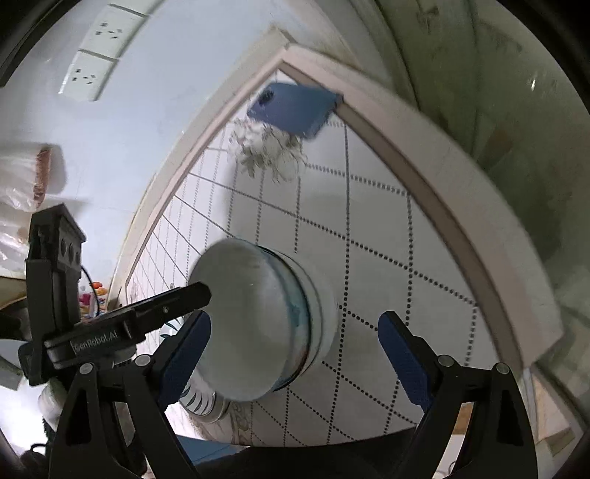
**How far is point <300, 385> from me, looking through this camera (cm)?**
20.7 centimeters

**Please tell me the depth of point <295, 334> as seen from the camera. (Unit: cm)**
11.6 centimeters

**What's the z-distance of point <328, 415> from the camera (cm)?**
18.3 centimeters

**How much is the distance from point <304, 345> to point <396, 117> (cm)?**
21.7 centimeters

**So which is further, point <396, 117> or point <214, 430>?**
point <214, 430>

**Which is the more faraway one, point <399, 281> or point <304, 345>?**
point <399, 281>

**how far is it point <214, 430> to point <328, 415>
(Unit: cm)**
25.3 centimeters

